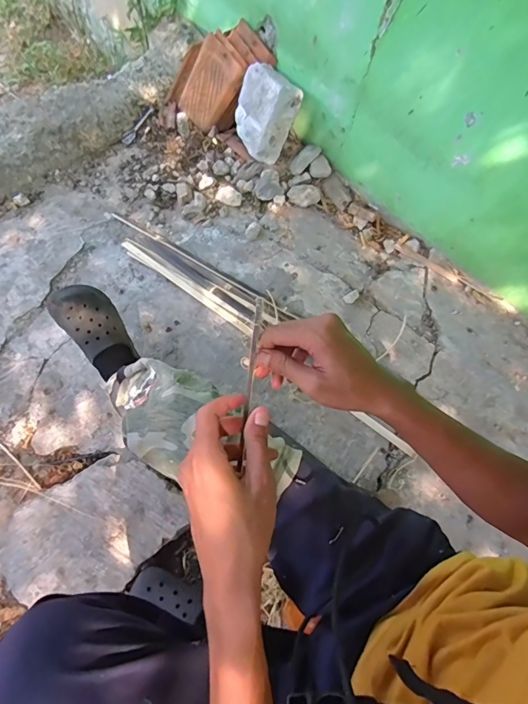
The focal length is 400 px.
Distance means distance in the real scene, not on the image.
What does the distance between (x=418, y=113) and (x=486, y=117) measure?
18.2cm

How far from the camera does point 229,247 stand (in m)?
1.267

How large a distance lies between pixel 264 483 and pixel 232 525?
0.041 m

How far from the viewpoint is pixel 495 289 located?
45.52 inches

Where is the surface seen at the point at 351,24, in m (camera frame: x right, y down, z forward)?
(0.227, -0.854, 1.060)

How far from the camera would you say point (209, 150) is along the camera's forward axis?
1.423m

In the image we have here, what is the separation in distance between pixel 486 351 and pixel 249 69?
112.7 cm

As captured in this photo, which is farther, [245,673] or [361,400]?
[361,400]

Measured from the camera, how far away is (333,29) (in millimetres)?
1109

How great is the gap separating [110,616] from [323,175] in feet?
4.464

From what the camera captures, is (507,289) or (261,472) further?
(507,289)

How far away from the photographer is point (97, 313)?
89.1 centimetres

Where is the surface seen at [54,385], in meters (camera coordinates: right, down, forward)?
(-0.527, 0.085, 1.009)

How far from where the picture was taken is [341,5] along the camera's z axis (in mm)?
1053

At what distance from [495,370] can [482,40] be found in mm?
753

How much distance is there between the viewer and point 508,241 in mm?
1030

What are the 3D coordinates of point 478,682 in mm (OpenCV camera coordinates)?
(210, 323, 397)

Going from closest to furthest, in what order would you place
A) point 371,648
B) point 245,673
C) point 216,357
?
point 245,673
point 371,648
point 216,357

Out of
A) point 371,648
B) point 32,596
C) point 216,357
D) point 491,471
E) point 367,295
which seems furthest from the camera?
point 367,295

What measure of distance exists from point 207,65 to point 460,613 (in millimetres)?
1588

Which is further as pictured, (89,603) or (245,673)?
(89,603)

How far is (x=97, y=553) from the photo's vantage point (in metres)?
0.794

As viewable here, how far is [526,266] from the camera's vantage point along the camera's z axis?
1.037 metres
